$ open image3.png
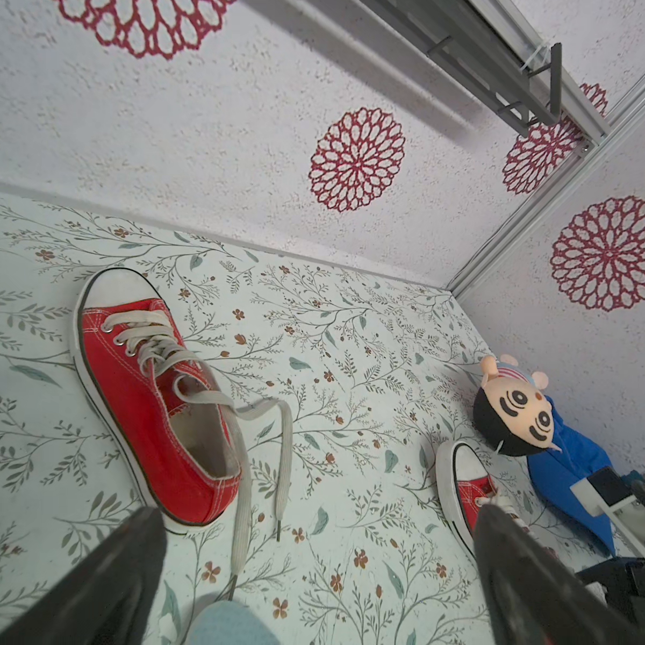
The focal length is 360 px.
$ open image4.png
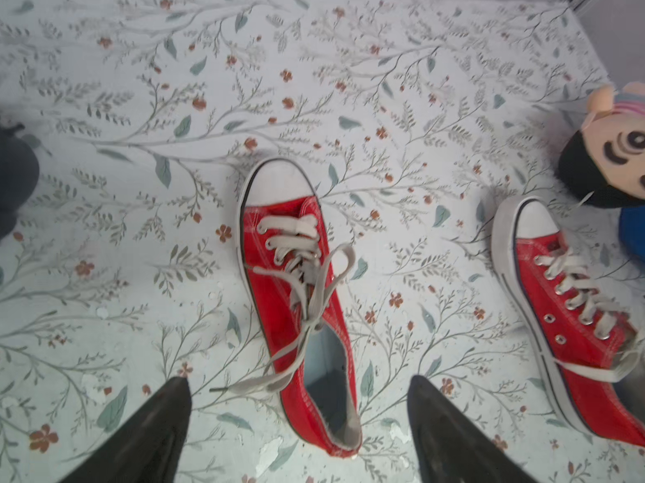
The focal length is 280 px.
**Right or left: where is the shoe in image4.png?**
right

